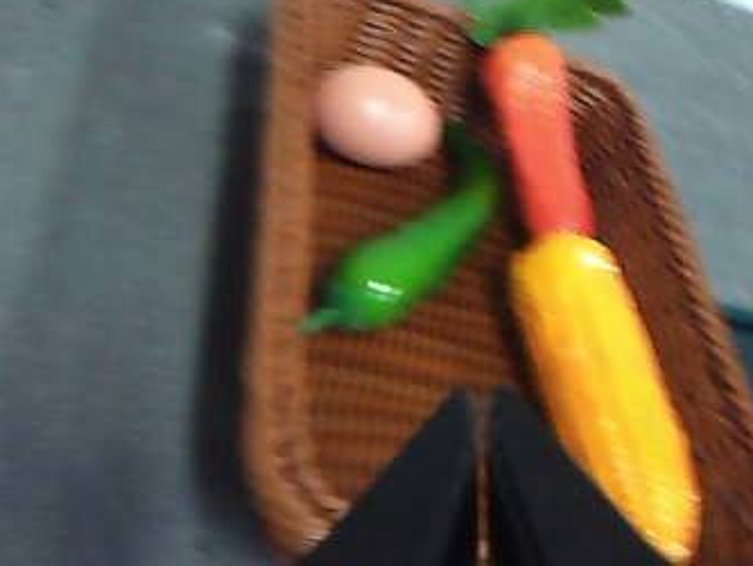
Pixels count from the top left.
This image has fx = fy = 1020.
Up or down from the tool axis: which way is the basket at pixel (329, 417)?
Down.
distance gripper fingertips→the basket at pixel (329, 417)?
About 24.2 cm.
